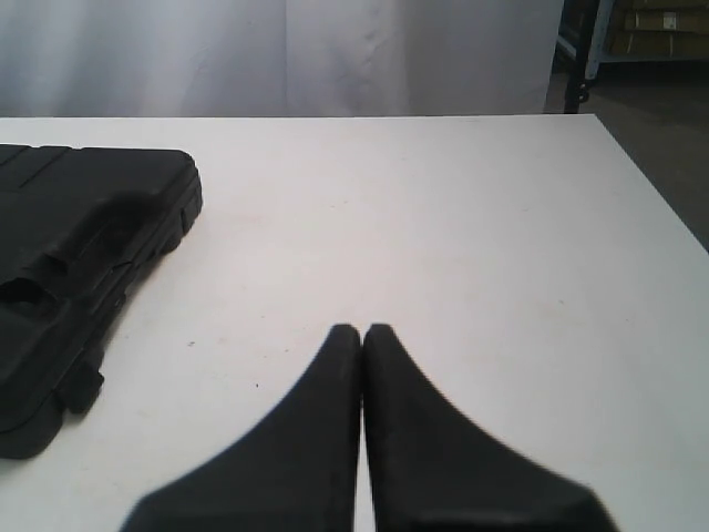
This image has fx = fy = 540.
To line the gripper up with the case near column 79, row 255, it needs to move 7 in left.
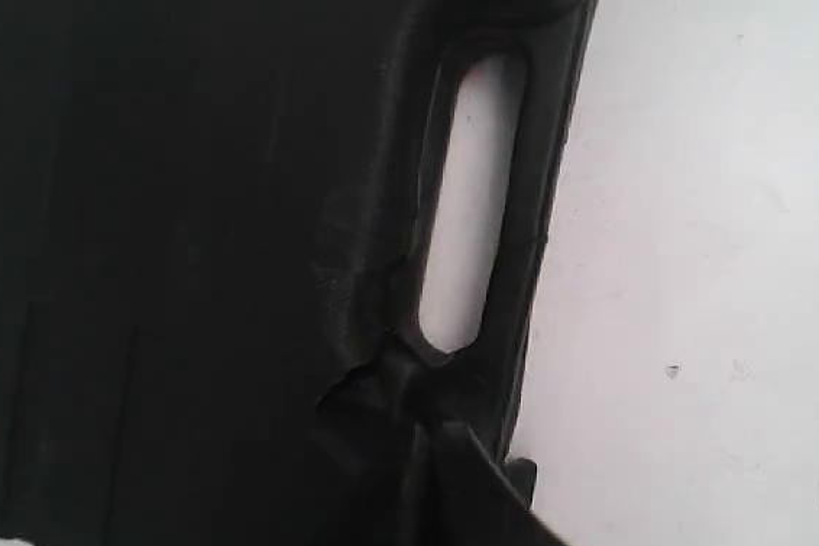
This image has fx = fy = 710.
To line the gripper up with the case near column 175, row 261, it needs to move 3 in left.
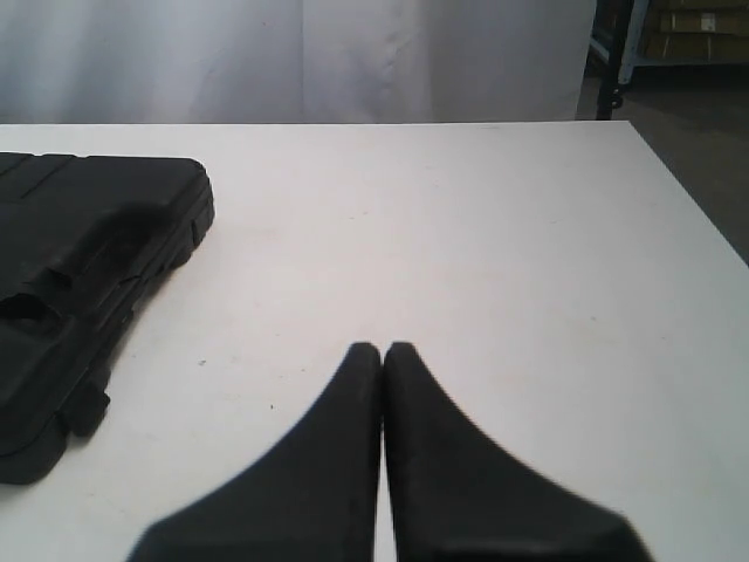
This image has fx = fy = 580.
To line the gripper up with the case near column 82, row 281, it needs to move 7 in left.
